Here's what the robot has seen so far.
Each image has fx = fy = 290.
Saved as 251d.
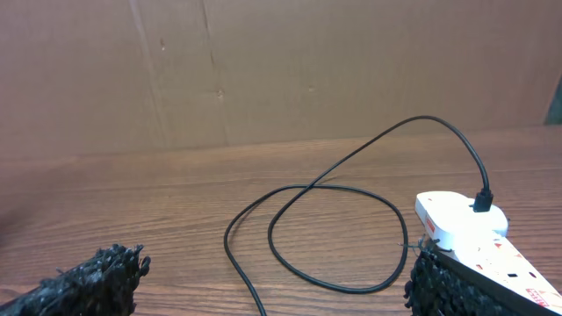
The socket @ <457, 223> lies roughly 263 mm from the fingertips.
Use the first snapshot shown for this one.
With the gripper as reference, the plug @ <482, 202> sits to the right.
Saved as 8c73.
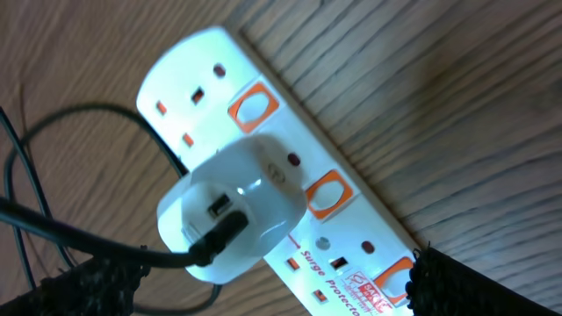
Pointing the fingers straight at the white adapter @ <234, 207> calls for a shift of 17 mm left and 7 mm up.
